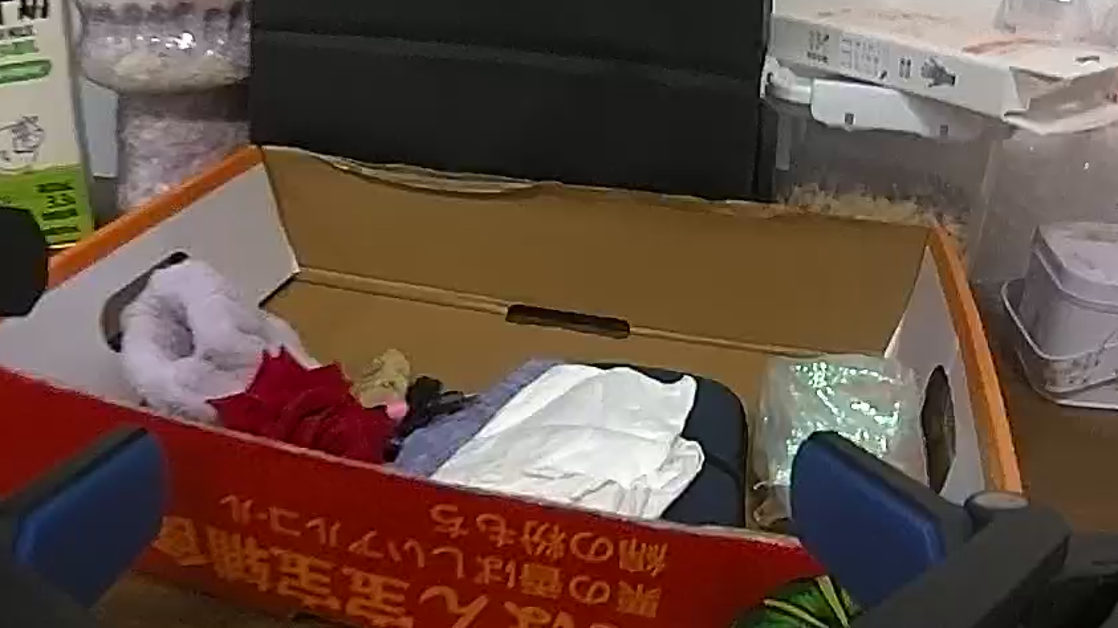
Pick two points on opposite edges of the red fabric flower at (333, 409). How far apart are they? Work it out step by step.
Actual size ≈ 4.8 cm
Opposite edges: (246, 387), (395, 426)
Size in the image = √((395 - 246)² + (426 - 387)²) = 154 px
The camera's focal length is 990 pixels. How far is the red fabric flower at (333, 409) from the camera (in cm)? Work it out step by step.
Distance from the camera = focal length × actual size / size in the image = 990 × 4.8 / 154 = 30.9 cm
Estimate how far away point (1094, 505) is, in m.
0.31
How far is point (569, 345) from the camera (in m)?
0.43
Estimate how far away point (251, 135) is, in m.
0.50
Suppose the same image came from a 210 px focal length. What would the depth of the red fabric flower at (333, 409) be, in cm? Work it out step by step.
Distance from the camera = focal length × actual size / size in the image = 210 × 4.8 / 154 = 6.5 cm
